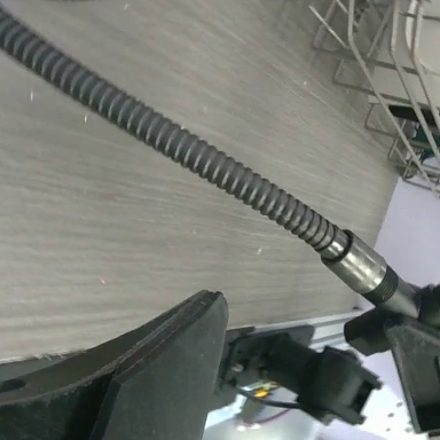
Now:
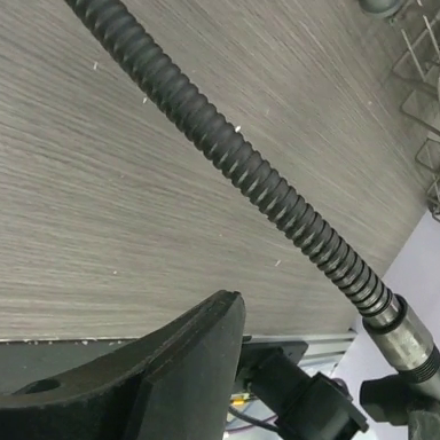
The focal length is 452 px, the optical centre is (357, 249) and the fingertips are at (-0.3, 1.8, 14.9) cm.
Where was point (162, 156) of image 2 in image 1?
[117, 167]
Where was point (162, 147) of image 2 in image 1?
[115, 158]
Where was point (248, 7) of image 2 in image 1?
[158, 16]
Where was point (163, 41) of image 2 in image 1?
[86, 61]
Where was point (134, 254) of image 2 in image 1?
[117, 263]
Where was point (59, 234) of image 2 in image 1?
[41, 254]
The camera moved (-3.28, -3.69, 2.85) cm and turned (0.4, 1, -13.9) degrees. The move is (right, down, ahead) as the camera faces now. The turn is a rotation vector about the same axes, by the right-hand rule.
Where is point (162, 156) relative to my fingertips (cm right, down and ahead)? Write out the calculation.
Match in image 1: (117, 167)
Lens distortion: small
With the camera's turn undone = (117, 167) rotated by (-0.4, -1, 13.9) degrees = (134, 113)
Shift in y = 113 - 156 = -43 px
Pixels from centre = 113 - 249 = -136 px
Depth = (focal length × move down - pixels from centre × move ahead) / shift = (452 × (-3.69) - (-136) × 2.85) / (-43) = (-1667.88 - (-387.6)) / (-43) = -1280.28 / (-43) = 29.8 cm
Right of the camera ≈ -13.0 cm
Down from the camera ≈ -6.2 cm
Offset = (right, down, depth) - fingertips = (-13.0, -6.2, 29.8) - (-0.3, 1.8, 14.9) = (-12.7, -8.0, 14.9) cm
Would the fingertips close on that exact spot? no
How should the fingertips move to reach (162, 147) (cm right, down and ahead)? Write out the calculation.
Match in image 1: (115, 158)
Lens distortion: small
With the camera's turn undone = (115, 158) rotated by (-0.4, -1, 13.9) degrees = (134, 104)
Shift in y = 104 - 147 = -43 px
Pixels from centre = 104 - 249 = -145 px
Depth = (focal length × move down - pixels from centre × move ahead) / shift = (452 × (-3.69) - (-145) × 2.85) / (-43) = (-1667.88 - (-413.25)) / (-43) = -1254.63 / (-43) = 29.2 cm
Right of the camera ≈ -12.8 cm
Down from the camera ≈ -6.7 cm
Offset = (right, down, depth) - fingertips = (-12.8, -6.7, 29.2) - (-0.3, 1.8, 14.9) = (-12.5, -8.5, 14.3) cm
Would the fingertips close on that exact spot? no
